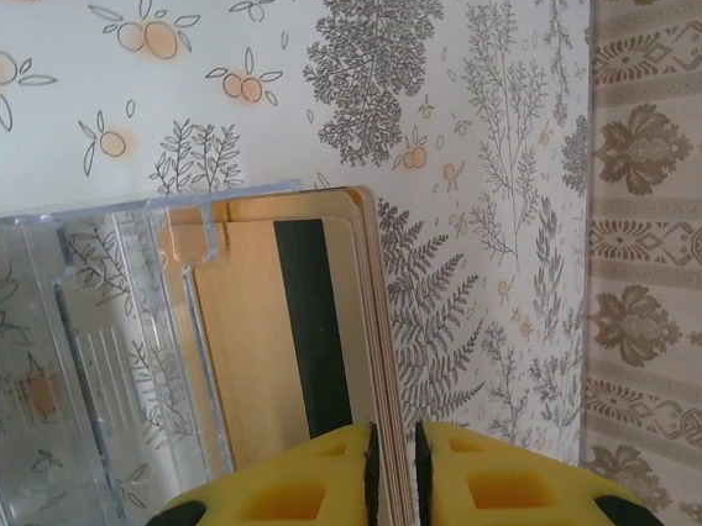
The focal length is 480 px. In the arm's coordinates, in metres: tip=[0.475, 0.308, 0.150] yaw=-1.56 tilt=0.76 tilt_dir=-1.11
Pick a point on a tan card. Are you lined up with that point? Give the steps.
Tan card: pixel (304, 337)
Going straight down, the gripper lands at: (349, 417)
Gap right in the image ≈ -0.006 m
Gap up in the image ≈ 0.018 m
Image right, in the arm's axes = (cos(yaw), sin(yaw)) = (cos(-1.56), sin(-1.56)) = (0.011, -1.000)
Image up, in the arm's axes = (-sin(yaw), cos(yaw)) = (1.000, 0.011)
Move = gap right × image right + gap up × image up = -0.006 × (0.011, -1.000) + 0.018 × (1.000, 0.011) = (0.018, 0.006) m
Target = tip + move = (0.475, 0.308) + (0.018, 0.006) = (0.493, 0.314) m
Distance to move = √(0.018² + 0.006²) = 0.019 m
Lined up (within 0.02 m)? 0.019 < 0.02, so yes
